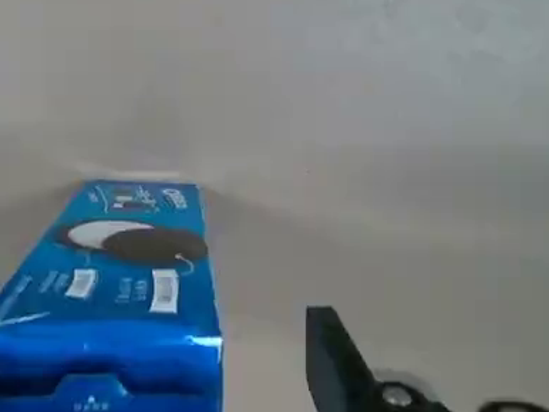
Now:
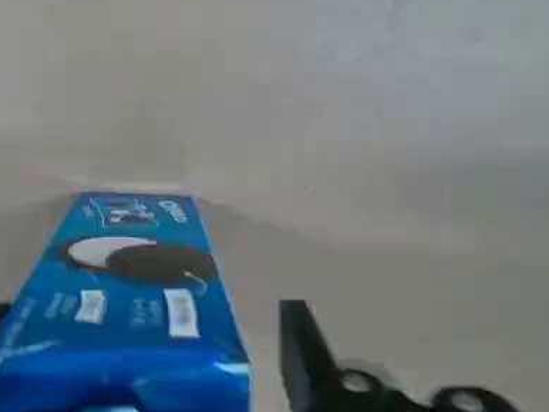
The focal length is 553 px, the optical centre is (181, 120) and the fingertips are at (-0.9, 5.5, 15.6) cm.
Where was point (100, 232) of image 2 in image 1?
[101, 216]
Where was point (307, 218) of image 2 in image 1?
[309, 207]
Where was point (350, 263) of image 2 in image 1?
[351, 253]
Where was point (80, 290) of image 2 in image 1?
[74, 269]
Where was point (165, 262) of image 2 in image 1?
[158, 245]
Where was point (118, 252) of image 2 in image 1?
[115, 235]
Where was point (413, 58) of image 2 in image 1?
[414, 54]
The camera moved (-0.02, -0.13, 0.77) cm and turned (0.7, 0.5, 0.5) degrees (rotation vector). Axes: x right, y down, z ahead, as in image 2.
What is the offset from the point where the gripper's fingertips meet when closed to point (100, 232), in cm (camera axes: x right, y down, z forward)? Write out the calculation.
Same point in image 1: (101, 216)
Lens distortion: small
Without the rotation = (101, 216) rotated by (-0.7, -0.5, -0.5) degrees = (97, 224)
Parallax in y = 224 - 232 = -8 px, too small to triangulate
Depth ~ 22.1 cm
Right of the camera = (x - centre x) * depth / focal length = (100 - 181) * 22.1 / 553 = -3.2 cm
Down from the camera = (y - centre y) * depth / focal length = (232 - 120) * 22.1 / 553 = 4.5 cm
From the fingertips = (right, down, depth) - fingertips = (-3.2, 4.5, 22.1) - (-0.9, 5.5, 15.6) = (-2.3, -1.0, 6.5) cm
If I closed now, would that point be between the fingertips? no
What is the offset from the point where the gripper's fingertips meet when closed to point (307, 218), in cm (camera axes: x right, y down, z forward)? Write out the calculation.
Same point in image 1: (309, 207)
Lens distortion: small
Without the rotation = (309, 207) rotated by (-0.7, -0.5, -0.5) degrees = (305, 213)
Parallax in y = 213 - 218 = -5 px, too small to triangulate
Depth ~ 29.4 cm
Right of the camera = (x - centre x) * depth / focal length = (307 - 181) * 29.4 / 553 = 6.7 cm
Down from the camera = (y - centre y) * depth / focal length = (218 - 120) * 29.4 / 553 = 5.2 cm
From the fingertips = (right, down, depth) - fingertips = (6.7, 5.2, 29.4) - (-0.9, 5.5, 15.6) = (7.6, -0.3, 13.8) cm
If I closed now, would that point be between the fingertips? no
